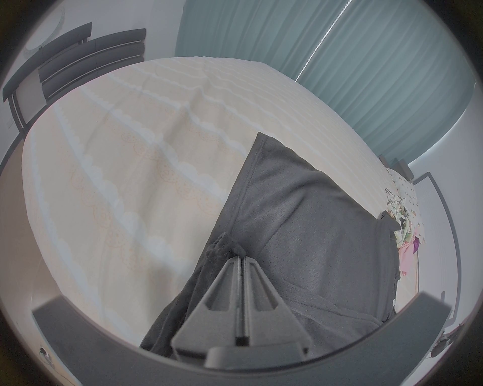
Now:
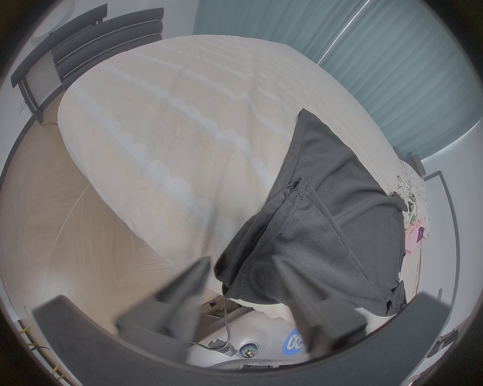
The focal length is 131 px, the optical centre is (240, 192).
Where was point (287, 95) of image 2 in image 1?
[235, 121]
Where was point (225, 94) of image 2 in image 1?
[141, 139]
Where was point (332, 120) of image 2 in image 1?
[301, 143]
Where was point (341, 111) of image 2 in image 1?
[315, 129]
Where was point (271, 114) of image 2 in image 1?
[198, 156]
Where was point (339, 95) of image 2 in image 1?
[315, 110]
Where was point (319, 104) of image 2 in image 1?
[284, 125]
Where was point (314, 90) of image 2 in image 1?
[280, 109]
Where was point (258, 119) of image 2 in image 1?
[173, 169]
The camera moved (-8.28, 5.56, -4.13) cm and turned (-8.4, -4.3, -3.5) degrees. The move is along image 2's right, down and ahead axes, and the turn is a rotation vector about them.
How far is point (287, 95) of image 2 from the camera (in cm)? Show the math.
Match in image 1: (235, 121)
Lens distortion: too large to triangulate
Depth by eye ~ 22.5 cm
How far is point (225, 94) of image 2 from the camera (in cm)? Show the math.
Match in image 1: (141, 139)
Lens distortion: too large to triangulate
Depth by eye ~ 16.6 cm
